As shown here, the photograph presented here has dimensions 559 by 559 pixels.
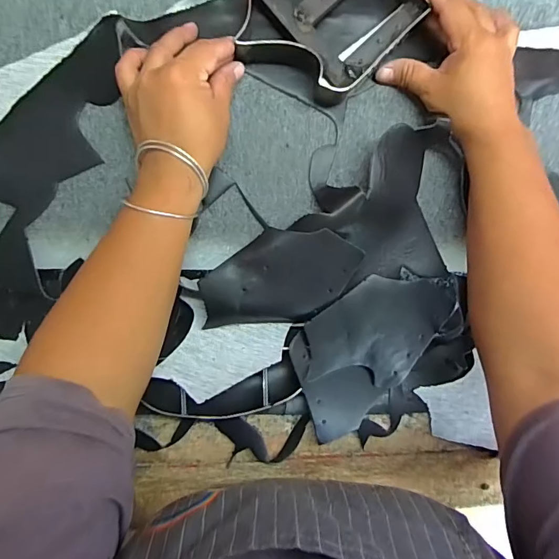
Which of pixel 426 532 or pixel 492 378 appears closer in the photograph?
pixel 426 532

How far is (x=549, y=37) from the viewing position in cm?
40.3

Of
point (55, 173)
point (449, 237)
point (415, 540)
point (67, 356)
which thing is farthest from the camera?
point (449, 237)

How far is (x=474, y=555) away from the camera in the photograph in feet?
0.78

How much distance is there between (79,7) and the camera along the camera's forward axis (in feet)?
1.21

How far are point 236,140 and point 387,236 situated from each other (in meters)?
0.17

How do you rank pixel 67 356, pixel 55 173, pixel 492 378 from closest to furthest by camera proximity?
pixel 67 356
pixel 492 378
pixel 55 173

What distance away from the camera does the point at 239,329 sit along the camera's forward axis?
0.40 m

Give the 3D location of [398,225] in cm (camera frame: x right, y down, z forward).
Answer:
(11.3, -5.1, 39.9)

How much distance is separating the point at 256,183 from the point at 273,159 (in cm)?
2.7

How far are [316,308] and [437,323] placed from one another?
124 millimetres

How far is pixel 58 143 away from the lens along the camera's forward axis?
37.2 centimetres

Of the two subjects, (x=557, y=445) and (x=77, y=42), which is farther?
(x=77, y=42)

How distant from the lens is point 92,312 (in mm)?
303

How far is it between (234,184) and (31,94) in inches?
7.61

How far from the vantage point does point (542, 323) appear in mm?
305

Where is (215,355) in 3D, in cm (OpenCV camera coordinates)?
(-5.9, 7.1, 38.9)

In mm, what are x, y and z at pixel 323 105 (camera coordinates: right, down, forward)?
(41, -163, 391)

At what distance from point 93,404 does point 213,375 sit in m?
0.11

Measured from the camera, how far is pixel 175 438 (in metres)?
0.41

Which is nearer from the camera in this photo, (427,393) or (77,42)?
(77,42)

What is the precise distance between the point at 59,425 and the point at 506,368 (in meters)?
0.32

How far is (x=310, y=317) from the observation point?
0.39m
